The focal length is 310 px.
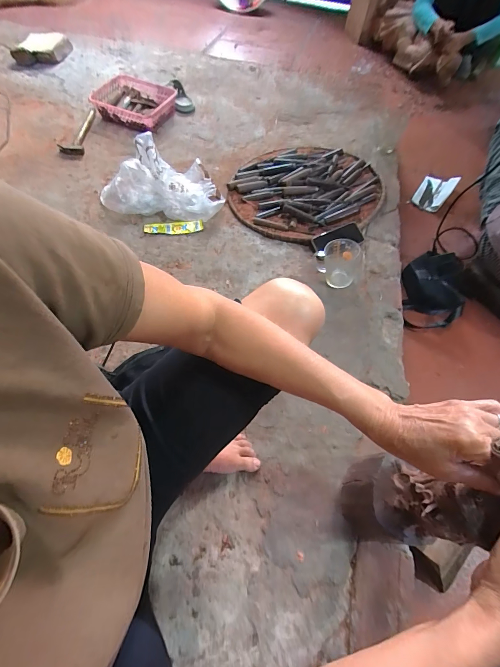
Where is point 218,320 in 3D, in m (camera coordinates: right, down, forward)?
(-0.033, -0.014, 0.332)

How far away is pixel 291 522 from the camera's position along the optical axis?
56.8 centimetres

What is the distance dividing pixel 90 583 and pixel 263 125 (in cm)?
151.8

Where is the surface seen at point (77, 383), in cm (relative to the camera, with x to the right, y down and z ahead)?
(-10.6, 3.1, 19.2)

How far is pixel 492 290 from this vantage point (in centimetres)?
82.7

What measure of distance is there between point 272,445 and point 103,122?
1.330m

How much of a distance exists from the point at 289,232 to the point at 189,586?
2.803 feet

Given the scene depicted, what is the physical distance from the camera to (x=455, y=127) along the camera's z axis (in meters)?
1.367

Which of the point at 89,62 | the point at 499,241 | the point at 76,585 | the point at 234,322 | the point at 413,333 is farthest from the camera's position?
the point at 89,62

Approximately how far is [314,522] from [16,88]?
6.185 feet

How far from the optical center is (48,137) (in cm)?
113.9

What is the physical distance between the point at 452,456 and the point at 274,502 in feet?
1.280

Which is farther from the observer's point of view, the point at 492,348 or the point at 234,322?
the point at 492,348

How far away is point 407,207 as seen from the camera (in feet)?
3.579

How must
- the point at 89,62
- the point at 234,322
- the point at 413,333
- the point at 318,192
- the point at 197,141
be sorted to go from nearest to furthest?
the point at 234,322, the point at 413,333, the point at 318,192, the point at 197,141, the point at 89,62

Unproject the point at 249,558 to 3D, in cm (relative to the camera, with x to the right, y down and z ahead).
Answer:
(-0.2, 38.0, 54.2)

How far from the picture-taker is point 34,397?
0.172 meters

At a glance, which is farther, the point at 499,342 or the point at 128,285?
the point at 499,342

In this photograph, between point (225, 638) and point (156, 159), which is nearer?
point (225, 638)

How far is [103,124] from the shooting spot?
119.5 centimetres

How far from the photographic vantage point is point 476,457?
27.5 centimetres

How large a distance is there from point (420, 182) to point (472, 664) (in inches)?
49.58

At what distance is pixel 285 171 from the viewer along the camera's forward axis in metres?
1.040
